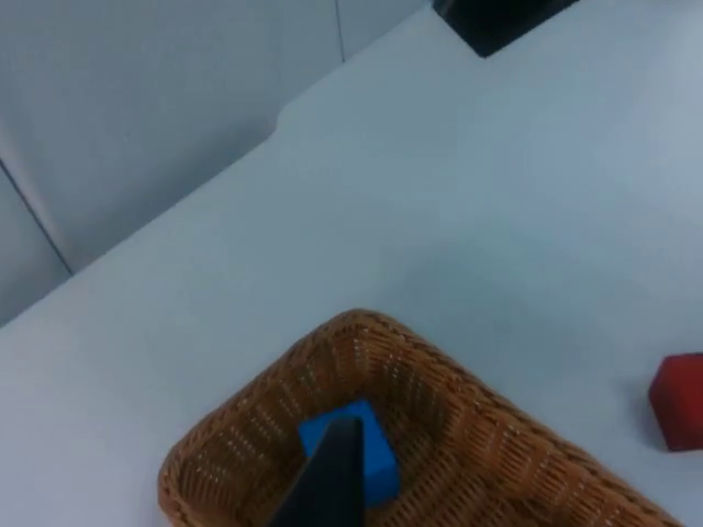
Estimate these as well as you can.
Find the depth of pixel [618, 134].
About 696 mm

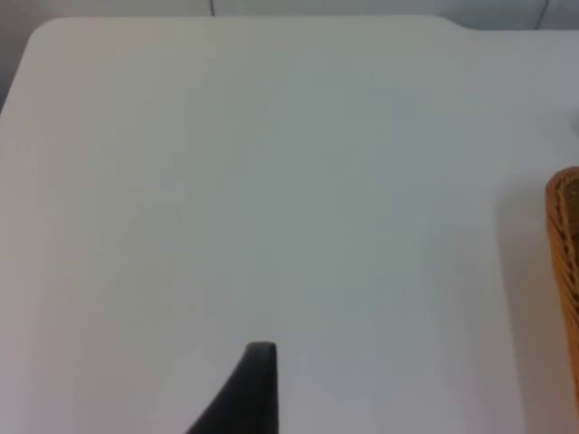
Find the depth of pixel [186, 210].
About 522 mm

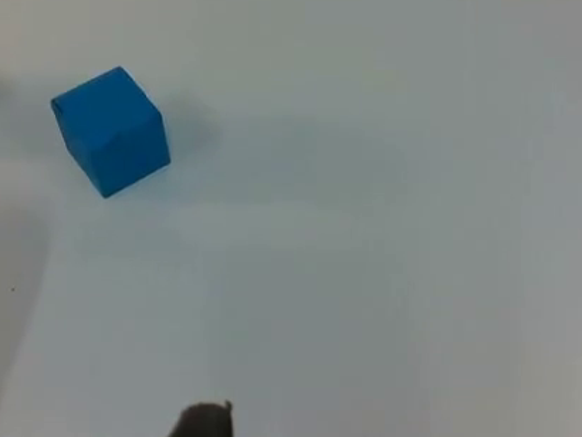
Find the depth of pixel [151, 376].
About 473 mm

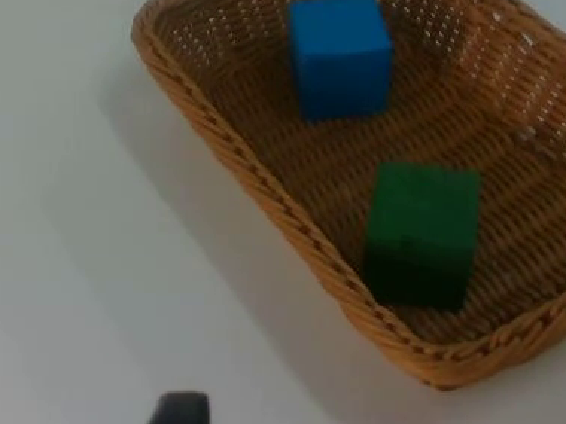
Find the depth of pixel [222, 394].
About 435 mm

